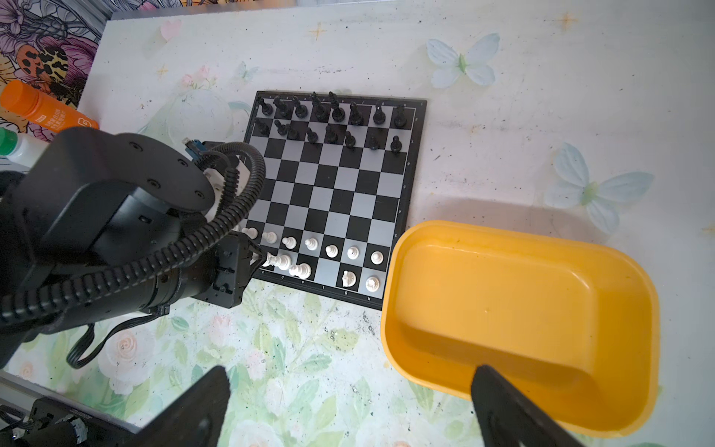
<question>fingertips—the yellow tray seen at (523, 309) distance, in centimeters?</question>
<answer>About 29.9 cm from the yellow tray seen at (523, 309).</answer>
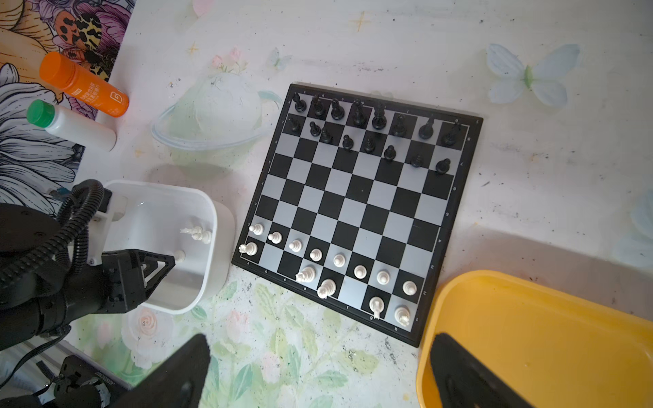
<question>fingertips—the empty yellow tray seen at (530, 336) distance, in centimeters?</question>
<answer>About 30.8 cm from the empty yellow tray seen at (530, 336).</answer>
